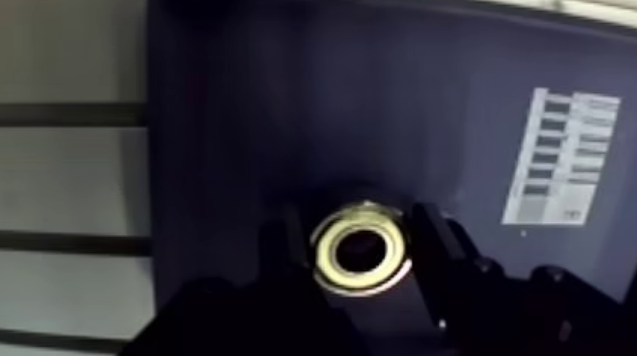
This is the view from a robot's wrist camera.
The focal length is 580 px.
* **point x=224, y=181 camera range:** 7.1 inches
* **estimated depth of point x=58, y=285:** 8.0 inches
* **point x=58, y=285 → point x=609, y=157 length:** 8.3 inches
* **3D distance between point x=177, y=139 and point x=430, y=74:** 3.1 inches
